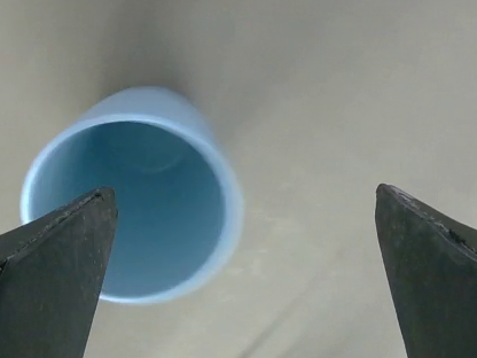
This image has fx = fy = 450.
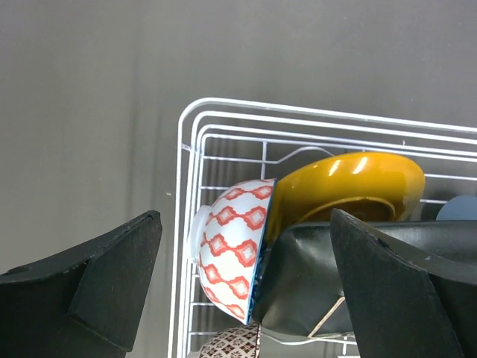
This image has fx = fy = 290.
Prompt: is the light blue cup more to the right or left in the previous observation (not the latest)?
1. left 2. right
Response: 1. left

